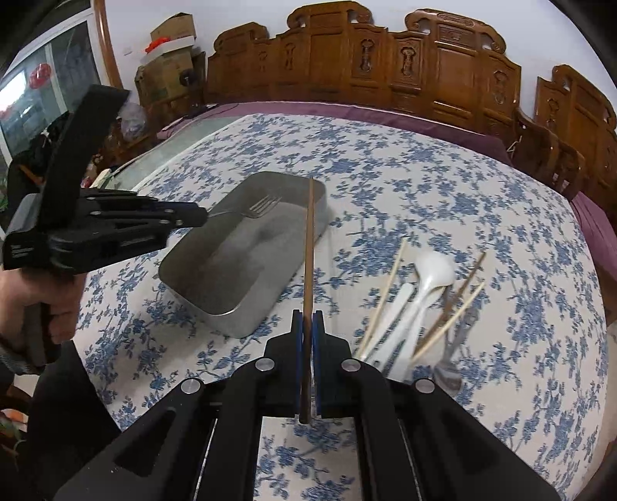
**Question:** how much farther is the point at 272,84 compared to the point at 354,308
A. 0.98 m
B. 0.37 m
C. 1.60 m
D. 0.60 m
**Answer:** A. 0.98 m

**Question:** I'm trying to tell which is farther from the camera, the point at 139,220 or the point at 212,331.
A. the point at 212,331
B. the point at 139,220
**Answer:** A. the point at 212,331

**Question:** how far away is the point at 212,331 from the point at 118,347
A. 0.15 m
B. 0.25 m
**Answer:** A. 0.15 m

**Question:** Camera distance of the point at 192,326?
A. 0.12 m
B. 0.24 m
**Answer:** B. 0.24 m

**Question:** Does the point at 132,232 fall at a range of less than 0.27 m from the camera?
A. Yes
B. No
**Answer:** A. Yes

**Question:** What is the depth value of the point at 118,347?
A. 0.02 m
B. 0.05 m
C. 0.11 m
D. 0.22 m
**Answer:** D. 0.22 m

